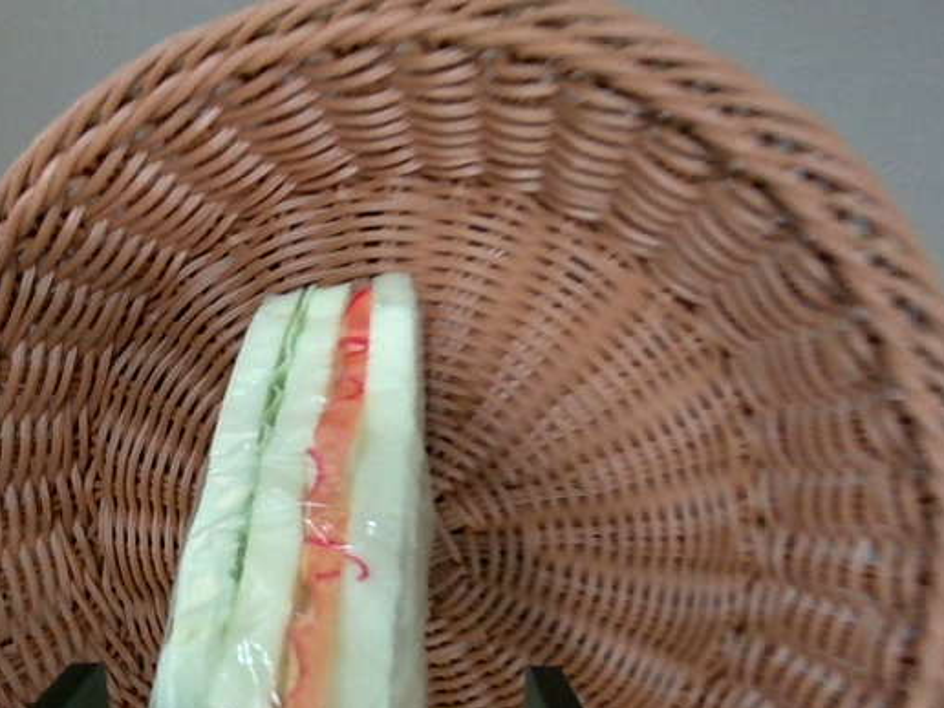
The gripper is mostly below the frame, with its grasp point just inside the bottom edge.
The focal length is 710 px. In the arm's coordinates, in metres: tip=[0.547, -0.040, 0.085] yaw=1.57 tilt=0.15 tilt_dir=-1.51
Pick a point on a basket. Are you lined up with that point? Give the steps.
Basket: at (661, 366)
Where the gripper would land: (321, 675)
Offset right in the picture ≈ 0.088 m
Offset up in the picture ≈ 0.066 m
Picture right, in the arm's axes = (cos(yaw), sin(yaw)) = (cos(1.57), sin(1.57)) = (0.001, 1.000)
Picture up, in the arm's axes = (-sin(yaw), cos(yaw)) = (-1.000, 0.001)
Move = offset right * picture right + offset up * picture up = 0.088 * (0.001, 1.000) + 0.066 * (-1.000, 0.001) = (-0.066, 0.088) m
Target = tip + move = (0.547, -0.040) + (-0.066, 0.088) = (0.481, 0.048) m
Distance to move = sqrt((-0.066)^2 + 0.088^2) = 0.110 m
Lined up (within 0.02 m)? 0.110 >= 0.02, so no
